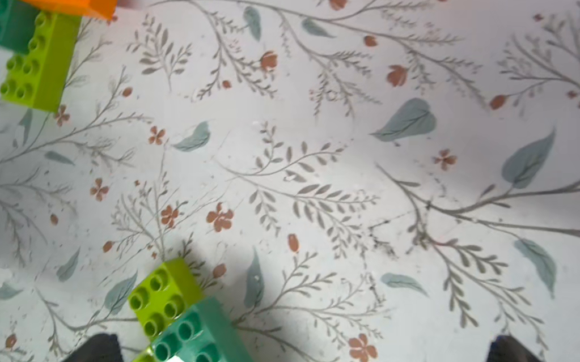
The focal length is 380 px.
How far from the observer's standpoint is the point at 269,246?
0.228 m

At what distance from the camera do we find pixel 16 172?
0.965ft

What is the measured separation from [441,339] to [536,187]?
86mm

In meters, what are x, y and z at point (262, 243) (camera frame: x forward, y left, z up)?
(0.229, 0.015, -0.033)

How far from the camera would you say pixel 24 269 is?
0.942 ft

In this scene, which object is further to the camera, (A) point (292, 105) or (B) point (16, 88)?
(B) point (16, 88)

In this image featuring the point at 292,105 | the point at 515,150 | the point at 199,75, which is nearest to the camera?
the point at 515,150

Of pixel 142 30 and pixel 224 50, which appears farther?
pixel 142 30

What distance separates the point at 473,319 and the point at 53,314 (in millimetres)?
268

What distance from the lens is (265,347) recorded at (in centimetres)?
22.6

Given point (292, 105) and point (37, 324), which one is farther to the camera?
point (37, 324)

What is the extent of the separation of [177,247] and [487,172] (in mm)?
185

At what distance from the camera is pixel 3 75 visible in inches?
11.95

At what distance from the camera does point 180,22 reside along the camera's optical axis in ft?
0.835

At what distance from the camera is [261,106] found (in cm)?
23.3

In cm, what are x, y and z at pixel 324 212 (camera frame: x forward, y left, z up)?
(21.8, -2.0, -1.6)

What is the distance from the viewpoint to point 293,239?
223mm

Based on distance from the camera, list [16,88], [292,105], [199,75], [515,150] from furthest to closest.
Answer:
[16,88]
[199,75]
[292,105]
[515,150]

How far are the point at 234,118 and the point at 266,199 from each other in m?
0.052

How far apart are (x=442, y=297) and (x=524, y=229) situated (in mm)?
52

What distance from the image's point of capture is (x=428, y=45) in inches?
7.99

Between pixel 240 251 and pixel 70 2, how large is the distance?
0.179 metres

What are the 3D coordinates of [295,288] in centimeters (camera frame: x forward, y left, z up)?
(22.2, -0.4, -5.5)
